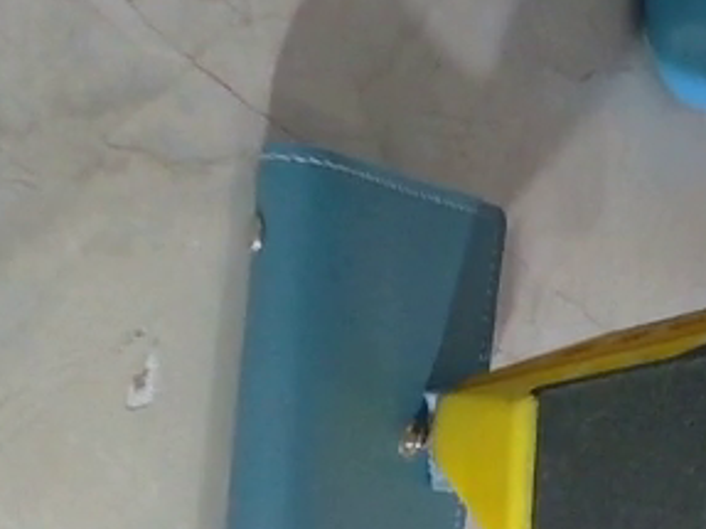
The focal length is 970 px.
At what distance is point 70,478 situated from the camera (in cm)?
15.2

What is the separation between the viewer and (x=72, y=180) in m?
0.148

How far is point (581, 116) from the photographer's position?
0.870ft

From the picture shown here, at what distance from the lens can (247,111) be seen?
0.565 feet

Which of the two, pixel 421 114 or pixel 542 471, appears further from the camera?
pixel 421 114

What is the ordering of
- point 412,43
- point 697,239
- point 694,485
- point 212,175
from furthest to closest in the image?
point 697,239, point 412,43, point 212,175, point 694,485

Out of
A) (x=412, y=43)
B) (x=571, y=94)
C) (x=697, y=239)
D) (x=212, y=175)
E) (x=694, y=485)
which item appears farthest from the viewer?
(x=697, y=239)

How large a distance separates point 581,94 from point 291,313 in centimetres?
13.0

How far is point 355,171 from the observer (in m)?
0.181

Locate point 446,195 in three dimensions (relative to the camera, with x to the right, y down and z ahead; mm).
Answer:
(20, -14, 202)

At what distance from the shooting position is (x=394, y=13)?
0.655ft

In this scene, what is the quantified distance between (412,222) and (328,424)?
43 mm

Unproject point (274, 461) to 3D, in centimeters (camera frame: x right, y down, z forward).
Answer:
(-1.4, 3.5, 17.2)

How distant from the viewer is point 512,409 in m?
0.163

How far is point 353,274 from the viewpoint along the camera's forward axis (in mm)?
180

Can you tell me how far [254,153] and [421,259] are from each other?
42 millimetres

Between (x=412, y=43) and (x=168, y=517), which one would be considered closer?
(x=168, y=517)

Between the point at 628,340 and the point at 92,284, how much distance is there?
3.93 inches

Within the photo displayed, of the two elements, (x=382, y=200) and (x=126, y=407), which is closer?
(x=126, y=407)

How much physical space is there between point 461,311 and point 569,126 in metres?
0.079

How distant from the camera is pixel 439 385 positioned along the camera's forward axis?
0.672ft

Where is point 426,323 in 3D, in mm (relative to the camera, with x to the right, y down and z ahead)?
(15, 12, 199)
